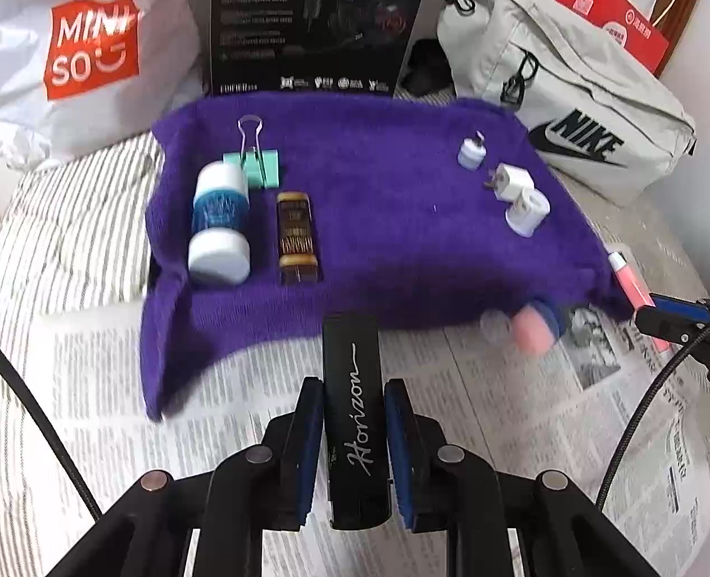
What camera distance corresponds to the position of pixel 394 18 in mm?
278

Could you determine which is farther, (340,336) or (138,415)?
(138,415)

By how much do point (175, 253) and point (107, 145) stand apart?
20.7 cm

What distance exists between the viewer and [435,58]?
38.8 cm

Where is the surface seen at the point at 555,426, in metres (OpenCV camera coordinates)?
(0.133, 0.089, 0.187)

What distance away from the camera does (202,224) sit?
17.8 centimetres

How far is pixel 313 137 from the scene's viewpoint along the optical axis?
0.286 metres

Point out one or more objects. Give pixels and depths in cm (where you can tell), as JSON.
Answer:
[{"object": "black headset box", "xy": [324, 6], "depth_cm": 25.2}, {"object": "blue-and-white spool", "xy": [220, 216], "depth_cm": 18.0}, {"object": "brown box", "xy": [297, 238], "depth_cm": 21.1}, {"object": "grey Nike bag", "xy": [571, 96], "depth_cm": 28.1}, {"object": "white Miniso bag", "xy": [89, 44]}, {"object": "purple cloth", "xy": [385, 224], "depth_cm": 24.4}]

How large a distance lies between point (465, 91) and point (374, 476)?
0.413 m

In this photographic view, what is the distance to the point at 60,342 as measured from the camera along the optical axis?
15.4cm

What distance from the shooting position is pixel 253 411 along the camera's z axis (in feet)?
0.543

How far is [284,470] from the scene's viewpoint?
0.239 ft

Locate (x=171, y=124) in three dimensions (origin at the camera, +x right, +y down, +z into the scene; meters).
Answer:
(-0.151, -0.137, 0.232)

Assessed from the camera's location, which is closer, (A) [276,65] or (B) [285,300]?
(B) [285,300]

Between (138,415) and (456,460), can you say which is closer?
(456,460)

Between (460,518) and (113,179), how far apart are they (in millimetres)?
326

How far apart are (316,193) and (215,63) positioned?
7.65 inches

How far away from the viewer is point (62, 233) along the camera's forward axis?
0.199m
